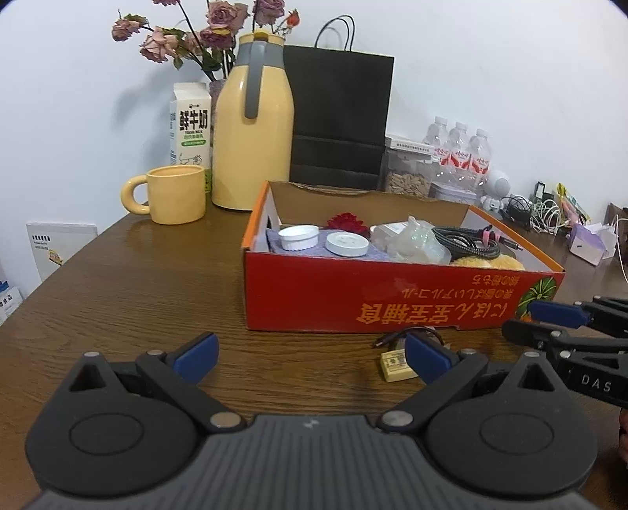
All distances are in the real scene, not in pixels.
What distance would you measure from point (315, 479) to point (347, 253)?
229mm

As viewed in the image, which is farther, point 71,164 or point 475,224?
point 71,164

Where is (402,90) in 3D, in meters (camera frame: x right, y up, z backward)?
(0.223, 0.421, -0.606)

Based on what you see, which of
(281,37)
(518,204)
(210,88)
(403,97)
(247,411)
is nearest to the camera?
(247,411)

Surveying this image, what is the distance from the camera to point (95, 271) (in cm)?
27.3

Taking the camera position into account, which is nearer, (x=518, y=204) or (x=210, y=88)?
(x=210, y=88)

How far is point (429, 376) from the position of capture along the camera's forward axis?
0.110 metres

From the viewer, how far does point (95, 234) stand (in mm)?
754

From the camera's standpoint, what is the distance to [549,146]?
64.1 cm

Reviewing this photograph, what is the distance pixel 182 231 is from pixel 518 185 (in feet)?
2.935

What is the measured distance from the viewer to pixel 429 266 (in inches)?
8.06

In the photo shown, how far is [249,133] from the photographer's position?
1.379ft

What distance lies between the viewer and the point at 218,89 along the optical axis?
49.4 cm

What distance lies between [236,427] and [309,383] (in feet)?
0.455

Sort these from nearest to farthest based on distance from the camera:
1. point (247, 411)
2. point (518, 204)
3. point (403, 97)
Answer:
point (247, 411) < point (403, 97) < point (518, 204)

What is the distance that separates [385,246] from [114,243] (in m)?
0.353

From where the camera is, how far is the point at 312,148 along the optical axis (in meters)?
0.572

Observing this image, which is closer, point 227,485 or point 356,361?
point 227,485

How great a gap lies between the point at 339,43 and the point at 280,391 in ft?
2.339

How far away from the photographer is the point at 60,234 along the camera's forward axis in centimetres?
74.4

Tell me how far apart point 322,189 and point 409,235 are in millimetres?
170

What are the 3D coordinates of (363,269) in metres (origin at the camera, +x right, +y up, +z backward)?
(0.036, -0.005, -0.202)

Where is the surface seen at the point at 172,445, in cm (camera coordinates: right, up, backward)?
(-2.9, -3.8, -4.7)
